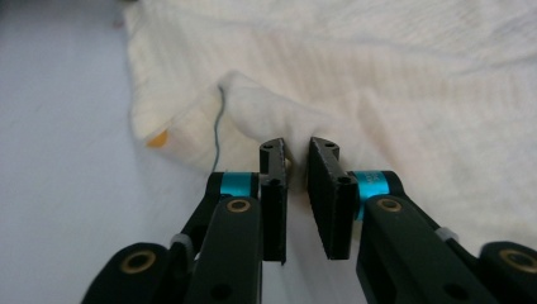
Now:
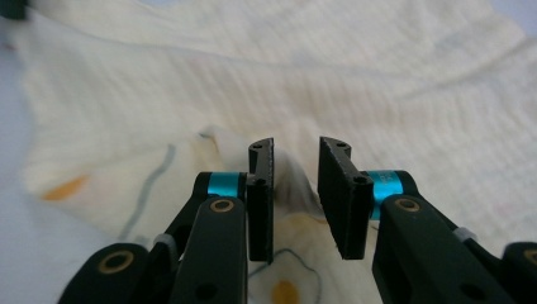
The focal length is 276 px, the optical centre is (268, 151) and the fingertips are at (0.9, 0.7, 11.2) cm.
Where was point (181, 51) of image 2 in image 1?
[260, 27]
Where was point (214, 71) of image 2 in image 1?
[290, 44]
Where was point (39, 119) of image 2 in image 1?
[141, 78]
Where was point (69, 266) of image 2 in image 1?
[164, 194]
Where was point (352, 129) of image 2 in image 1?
[408, 100]
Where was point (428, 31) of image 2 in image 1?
[487, 17]
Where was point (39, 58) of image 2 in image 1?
[143, 29]
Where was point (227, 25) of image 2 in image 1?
[297, 9]
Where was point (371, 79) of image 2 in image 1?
[429, 56]
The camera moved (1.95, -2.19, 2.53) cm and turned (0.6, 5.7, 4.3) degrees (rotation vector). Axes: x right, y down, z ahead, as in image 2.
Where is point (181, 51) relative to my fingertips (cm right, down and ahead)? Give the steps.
In image 1: (260, 27)
Lens distortion: small
With the camera's turn undone = (260, 27) rotated by (-0.6, -5.7, -4.3) degrees = (223, 31)
Shift in x = 223 - 181 = 42 px
Pixels from centre = 223 - 268 = -45 px
Depth = (focal length * move right - pixels from centre * move ahead) / shift = (276 * 1.95 - (-45) * 2.53) / 42 = (538.2 - (-113.85)) / 42 = 652.05 / 42 = 15.5 cm
Right of the camera = (x - centre x) * depth / focal length = (181 - 268) * 15.5 / 276 = -4.9 cm
Down from the camera = (y - centre y) * depth / focal length = (51 - 151) * 15.5 / 276 = -5.6 cm
Offset = (right, down, depth) - fingertips = (-4.9, -5.6, 15.5) - (0.9, 0.7, 11.2) = (-5.8, -6.3, 4.3) cm
Between the fingers? no
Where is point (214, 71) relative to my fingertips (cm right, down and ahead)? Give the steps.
In image 1: (290, 44)
Lens distortion: small
With the camera's turn undone = (290, 44) rotated by (-0.6, -5.7, -4.3) degrees = (255, 47)
Shift in x = 255 - 214 = 41 px
Pixels from centre = 255 - 268 = -13 px
Depth = (focal length * move right - pixels from centre * move ahead) / shift = (276 * 1.95 - (-13) * 2.53) / 41 = (538.2 - (-32.89)) / 41 = 571.09 / 41 = 13.9 cm
Right of the camera = (x - centre x) * depth / focal length = (214 - 268) * 13.9 / 276 = -2.7 cm
Down from the camera = (y - centre y) * depth / focal length = (71 - 151) * 13.9 / 276 = -4.0 cm
Offset = (right, down, depth) - fingertips = (-2.7, -4.0, 13.9) - (0.9, 0.7, 11.2) = (-3.6, -4.7, 2.7) cm
Between the fingers? no
